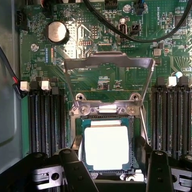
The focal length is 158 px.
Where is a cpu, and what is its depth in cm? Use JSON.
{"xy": [106, 148], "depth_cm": 15.1}
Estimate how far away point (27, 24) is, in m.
0.16
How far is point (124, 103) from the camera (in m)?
0.15
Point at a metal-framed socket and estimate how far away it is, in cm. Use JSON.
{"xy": [105, 108], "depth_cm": 15.4}
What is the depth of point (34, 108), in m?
0.16
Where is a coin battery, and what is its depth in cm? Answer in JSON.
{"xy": [57, 32], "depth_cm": 15.7}
